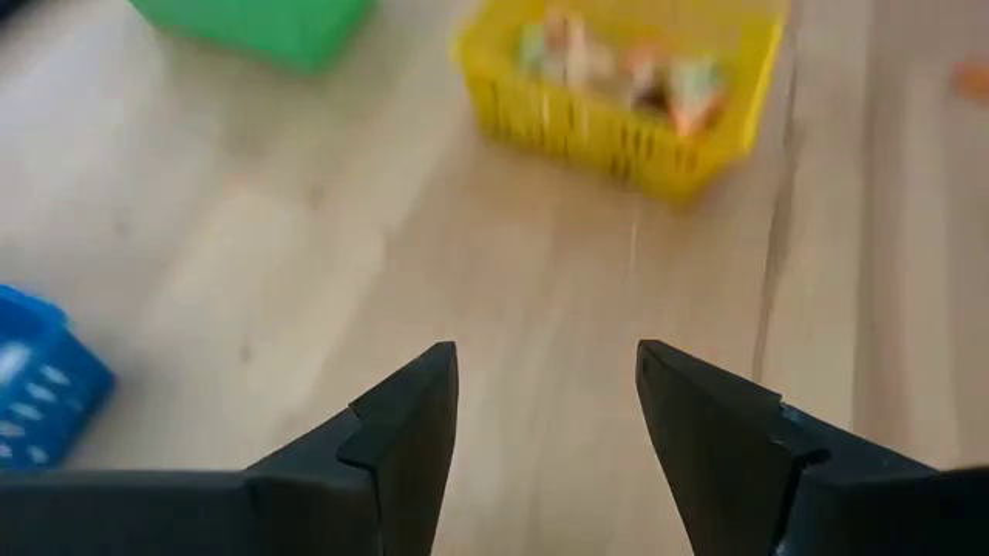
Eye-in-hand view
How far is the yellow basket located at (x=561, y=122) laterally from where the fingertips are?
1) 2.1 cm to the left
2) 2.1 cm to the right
2)

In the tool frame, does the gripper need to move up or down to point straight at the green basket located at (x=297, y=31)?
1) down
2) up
2)

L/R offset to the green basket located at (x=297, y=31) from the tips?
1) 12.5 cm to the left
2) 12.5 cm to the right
1)

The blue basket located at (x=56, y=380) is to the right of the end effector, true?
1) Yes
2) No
2)

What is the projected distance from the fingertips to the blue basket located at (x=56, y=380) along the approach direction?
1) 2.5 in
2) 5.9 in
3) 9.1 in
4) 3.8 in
1)

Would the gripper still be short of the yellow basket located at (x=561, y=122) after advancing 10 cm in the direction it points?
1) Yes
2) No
1)

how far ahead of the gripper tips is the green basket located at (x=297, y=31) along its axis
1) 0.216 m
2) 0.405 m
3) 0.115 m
1)

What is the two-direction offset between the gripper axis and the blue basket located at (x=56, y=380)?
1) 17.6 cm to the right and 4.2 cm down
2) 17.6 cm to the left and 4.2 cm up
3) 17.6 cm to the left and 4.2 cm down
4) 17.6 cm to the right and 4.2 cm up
3)

